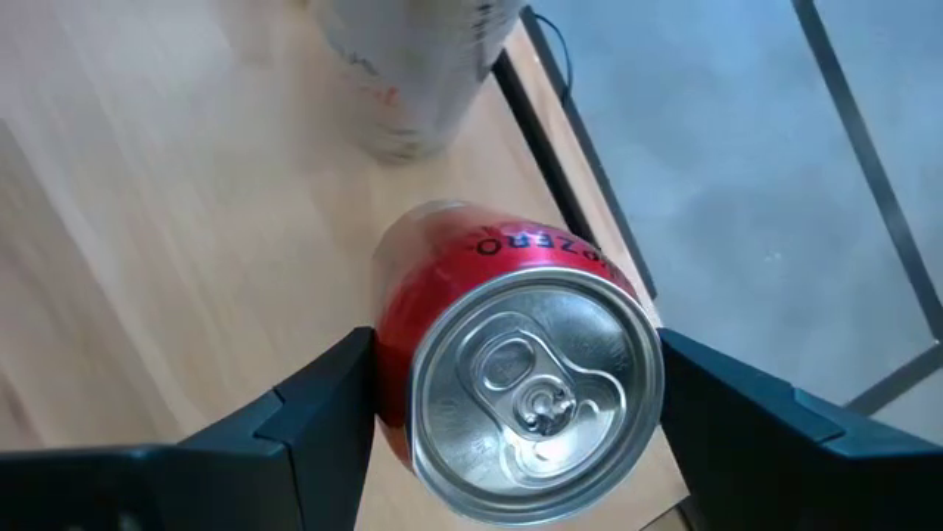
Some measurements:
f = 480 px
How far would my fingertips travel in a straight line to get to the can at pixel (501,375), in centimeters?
1.8 cm from the fingertips.
